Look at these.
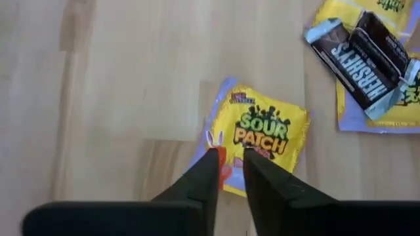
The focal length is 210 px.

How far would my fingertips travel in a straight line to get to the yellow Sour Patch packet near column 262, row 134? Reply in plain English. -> Looks like 5.7 cm.
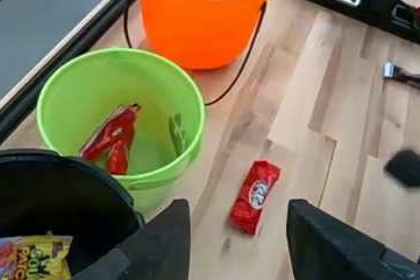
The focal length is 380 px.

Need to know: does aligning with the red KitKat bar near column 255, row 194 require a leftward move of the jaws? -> No
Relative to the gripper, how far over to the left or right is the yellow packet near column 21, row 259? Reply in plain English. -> I'd say 17.1 cm left.
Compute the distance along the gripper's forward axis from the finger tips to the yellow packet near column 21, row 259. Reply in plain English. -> 17.6 cm more.
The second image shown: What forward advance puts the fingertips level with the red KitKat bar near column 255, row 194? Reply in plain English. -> 28.1 cm more.
